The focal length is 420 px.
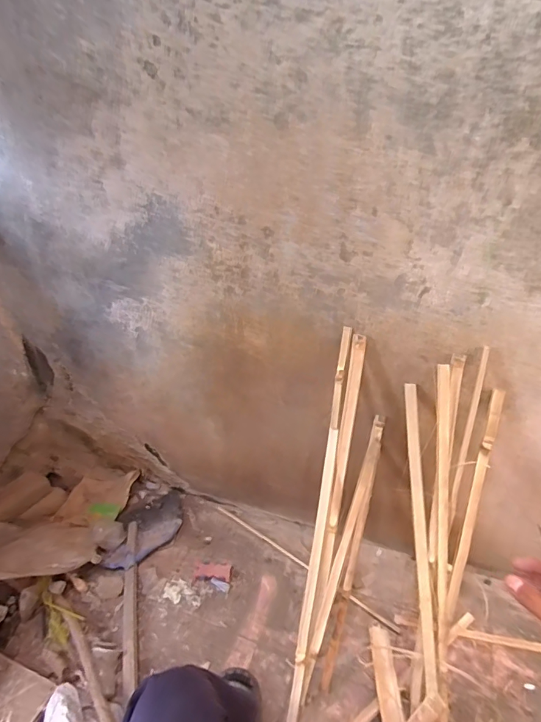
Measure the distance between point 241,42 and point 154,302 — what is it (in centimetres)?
56.6

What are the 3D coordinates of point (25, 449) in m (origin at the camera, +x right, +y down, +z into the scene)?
(-0.816, 0.295, 1.381)

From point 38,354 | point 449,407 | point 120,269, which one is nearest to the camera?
point 449,407

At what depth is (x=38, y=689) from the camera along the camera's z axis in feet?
2.937

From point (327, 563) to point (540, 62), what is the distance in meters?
0.943

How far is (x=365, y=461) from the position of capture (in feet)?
3.083

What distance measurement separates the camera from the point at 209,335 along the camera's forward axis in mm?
1016

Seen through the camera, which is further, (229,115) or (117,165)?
(117,165)

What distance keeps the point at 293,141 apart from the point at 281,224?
0.144 metres

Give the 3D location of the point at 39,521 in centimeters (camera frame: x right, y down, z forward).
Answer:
(-70.9, 49.2, 127.8)

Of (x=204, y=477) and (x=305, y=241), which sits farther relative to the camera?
(x=204, y=477)

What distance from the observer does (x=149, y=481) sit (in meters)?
1.423

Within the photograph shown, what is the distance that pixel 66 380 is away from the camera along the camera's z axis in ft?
4.295

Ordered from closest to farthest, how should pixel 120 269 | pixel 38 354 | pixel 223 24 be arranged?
pixel 223 24 < pixel 120 269 < pixel 38 354

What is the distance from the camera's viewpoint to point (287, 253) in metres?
0.831

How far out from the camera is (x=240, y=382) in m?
1.059

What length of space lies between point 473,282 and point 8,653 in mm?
1377

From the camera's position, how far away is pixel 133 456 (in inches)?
54.92

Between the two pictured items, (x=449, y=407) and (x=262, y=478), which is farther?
(x=262, y=478)

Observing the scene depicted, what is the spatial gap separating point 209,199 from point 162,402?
2.014 feet

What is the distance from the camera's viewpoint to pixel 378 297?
0.810m

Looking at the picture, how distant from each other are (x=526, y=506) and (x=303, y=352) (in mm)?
575

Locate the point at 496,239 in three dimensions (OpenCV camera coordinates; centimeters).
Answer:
(37.2, -20.0, 68.3)
